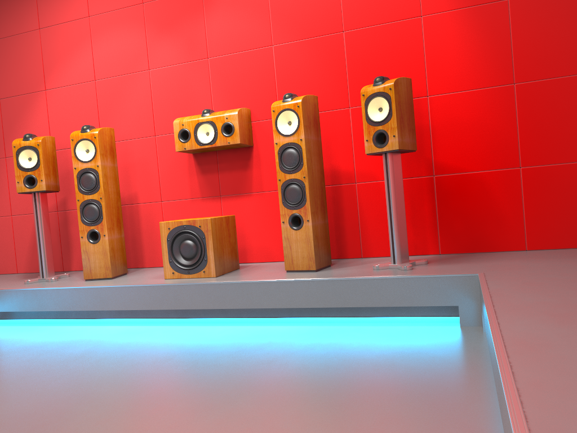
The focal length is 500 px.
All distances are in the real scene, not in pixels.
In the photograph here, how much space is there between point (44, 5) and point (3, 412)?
3.45 metres

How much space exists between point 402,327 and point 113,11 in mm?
3179

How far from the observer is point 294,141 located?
2882mm

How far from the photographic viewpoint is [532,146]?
117 inches

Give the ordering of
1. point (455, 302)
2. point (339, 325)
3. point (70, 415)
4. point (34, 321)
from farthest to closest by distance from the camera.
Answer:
point (34, 321) > point (339, 325) > point (455, 302) > point (70, 415)

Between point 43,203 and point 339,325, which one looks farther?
point 43,203

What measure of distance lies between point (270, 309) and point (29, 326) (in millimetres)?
1645

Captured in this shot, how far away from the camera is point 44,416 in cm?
172

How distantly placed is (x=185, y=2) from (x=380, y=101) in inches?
71.9

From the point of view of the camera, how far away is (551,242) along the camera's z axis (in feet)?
9.72

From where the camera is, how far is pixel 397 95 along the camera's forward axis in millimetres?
2666

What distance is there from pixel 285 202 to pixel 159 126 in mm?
1409

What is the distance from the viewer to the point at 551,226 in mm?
2955

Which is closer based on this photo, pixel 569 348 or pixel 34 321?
pixel 569 348

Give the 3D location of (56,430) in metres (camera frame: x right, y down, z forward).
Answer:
(-0.75, 0.69, 1.60)

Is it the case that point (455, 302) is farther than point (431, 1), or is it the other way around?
point (431, 1)

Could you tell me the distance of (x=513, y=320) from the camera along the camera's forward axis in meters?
1.51

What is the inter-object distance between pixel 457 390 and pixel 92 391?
1350 millimetres

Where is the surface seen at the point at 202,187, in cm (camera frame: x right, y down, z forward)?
(-64, -21, 369)

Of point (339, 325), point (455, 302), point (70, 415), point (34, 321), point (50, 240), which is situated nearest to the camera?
point (70, 415)

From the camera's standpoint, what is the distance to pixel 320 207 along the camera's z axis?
298 cm

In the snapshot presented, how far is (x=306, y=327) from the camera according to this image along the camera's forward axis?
2634 millimetres

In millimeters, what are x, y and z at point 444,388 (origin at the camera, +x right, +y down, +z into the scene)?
(523, 574, 1672)
